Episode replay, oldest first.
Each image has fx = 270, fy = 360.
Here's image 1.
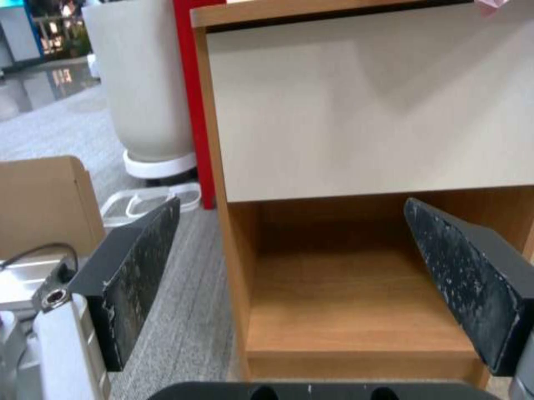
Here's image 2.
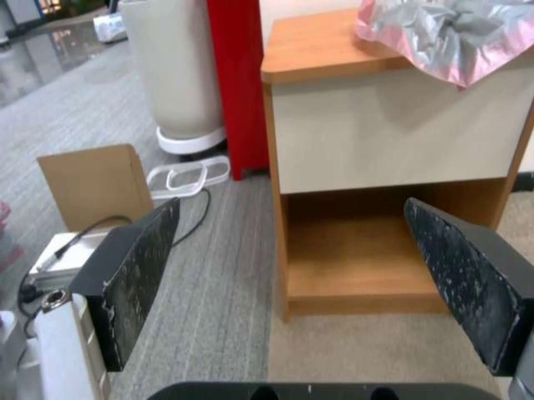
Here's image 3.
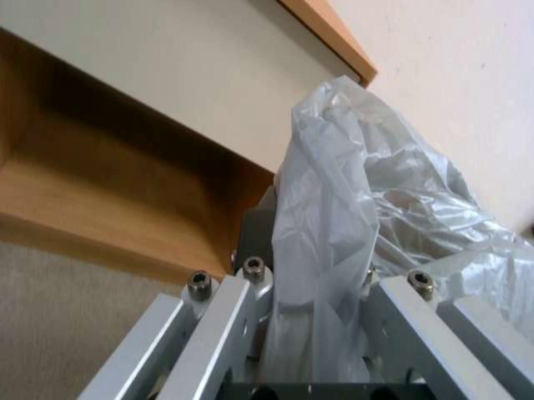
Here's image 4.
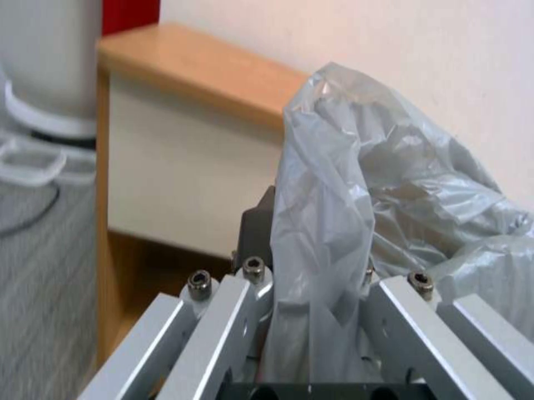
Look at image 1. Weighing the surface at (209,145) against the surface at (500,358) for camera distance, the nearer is the surface at (500,358).
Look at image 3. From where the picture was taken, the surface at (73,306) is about 41.0 cm away.
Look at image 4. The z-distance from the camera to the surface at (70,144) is 90.3 cm.
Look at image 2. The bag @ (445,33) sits 33.4 cm from the camera.
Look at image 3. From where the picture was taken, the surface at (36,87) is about 42.3 cm away.
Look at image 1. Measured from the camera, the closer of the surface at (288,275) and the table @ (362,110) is the table @ (362,110).
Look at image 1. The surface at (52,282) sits 66.4 cm from the camera.
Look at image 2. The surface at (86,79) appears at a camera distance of 235.4 cm.
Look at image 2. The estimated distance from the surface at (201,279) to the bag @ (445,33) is 65.7 cm.
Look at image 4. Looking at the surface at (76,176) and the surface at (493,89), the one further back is the surface at (76,176).
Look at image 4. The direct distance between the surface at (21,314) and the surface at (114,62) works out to 48.4 cm.
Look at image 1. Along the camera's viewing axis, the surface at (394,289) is 49.6 cm out.
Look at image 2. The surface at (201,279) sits 74.5 cm from the camera.
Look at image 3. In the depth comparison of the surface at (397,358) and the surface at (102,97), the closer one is the surface at (397,358).
